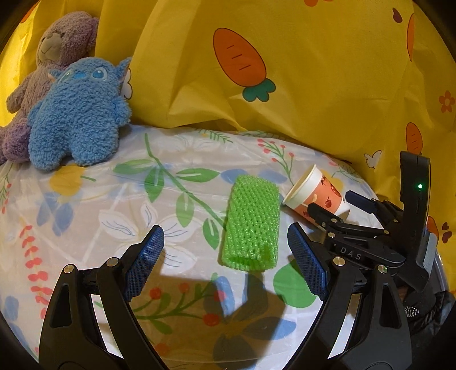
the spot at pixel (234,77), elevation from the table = 0.107 m
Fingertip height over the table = 0.050 m
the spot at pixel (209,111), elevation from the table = 0.047 m
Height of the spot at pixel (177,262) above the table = 0.000 m
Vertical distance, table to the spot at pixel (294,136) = 0.034 m
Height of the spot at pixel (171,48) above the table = 0.151 m
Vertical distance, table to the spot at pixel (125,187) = 0.000 m
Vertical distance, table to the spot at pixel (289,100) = 0.099 m
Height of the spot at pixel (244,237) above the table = 0.029 m
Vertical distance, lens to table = 0.163 m
